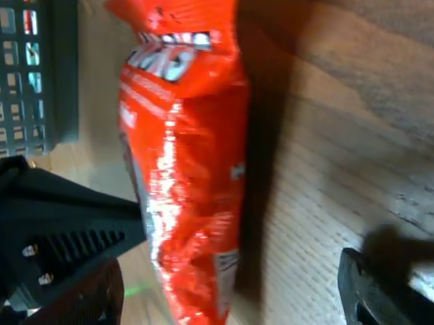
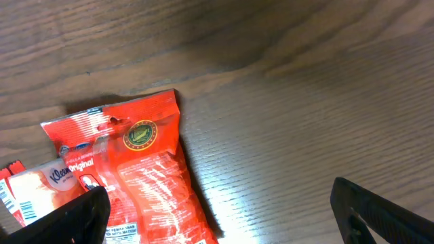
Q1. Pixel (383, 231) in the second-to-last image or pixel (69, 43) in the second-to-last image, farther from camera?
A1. pixel (69, 43) in the second-to-last image

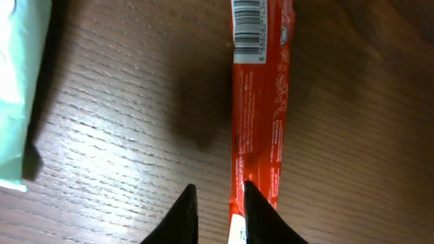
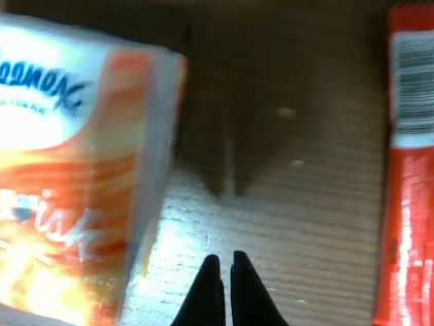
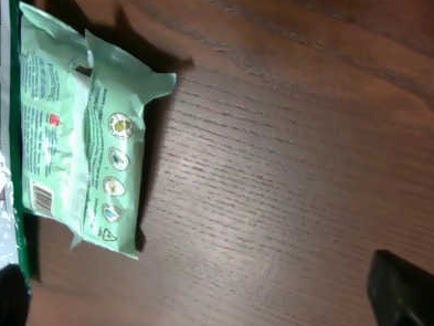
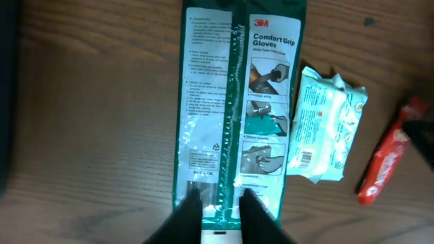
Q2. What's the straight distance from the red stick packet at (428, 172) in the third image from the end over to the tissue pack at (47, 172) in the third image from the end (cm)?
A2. approx 10.6 cm

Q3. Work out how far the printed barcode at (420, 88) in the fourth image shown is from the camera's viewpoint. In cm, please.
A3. 9.4 cm.

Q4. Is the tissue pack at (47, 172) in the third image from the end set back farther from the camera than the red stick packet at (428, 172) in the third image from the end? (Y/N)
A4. N

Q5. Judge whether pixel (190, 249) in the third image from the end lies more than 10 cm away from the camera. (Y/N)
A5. Y

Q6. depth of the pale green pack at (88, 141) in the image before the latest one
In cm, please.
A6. Close to 17.7 cm.

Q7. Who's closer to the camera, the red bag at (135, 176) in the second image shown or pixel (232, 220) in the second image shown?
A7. the red bag at (135, 176) in the second image shown

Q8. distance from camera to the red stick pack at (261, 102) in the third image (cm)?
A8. 10.3 cm, roughly.

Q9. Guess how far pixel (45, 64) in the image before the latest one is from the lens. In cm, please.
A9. I'd estimate 16.3 cm.

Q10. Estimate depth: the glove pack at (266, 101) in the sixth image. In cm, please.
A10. Looks like 24.8 cm.

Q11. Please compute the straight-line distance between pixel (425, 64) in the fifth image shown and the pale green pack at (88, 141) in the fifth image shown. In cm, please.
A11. About 15.5 cm, straight-line.

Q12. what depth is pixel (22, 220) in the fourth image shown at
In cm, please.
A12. Close to 7.8 cm.

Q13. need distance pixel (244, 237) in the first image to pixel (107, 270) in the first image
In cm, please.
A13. About 7.2 cm, straight-line.

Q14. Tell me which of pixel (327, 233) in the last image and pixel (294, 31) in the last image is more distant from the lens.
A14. Pixel (327, 233) in the last image is the more distant one.

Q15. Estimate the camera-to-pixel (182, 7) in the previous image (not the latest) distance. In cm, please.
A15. I'd estimate 16.2 cm.

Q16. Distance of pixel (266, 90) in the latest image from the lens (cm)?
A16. Roughly 24.6 cm.

